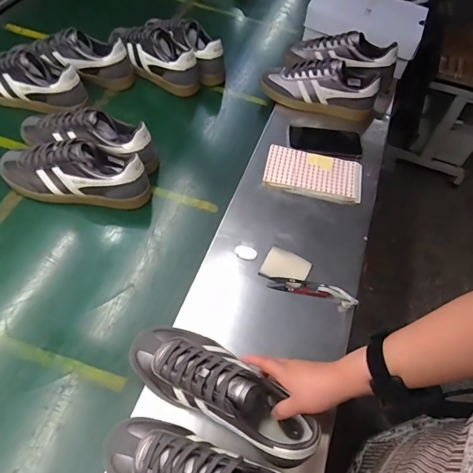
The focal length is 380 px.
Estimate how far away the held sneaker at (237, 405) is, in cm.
49.3
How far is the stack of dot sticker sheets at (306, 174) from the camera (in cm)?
77.8
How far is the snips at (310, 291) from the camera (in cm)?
63.8
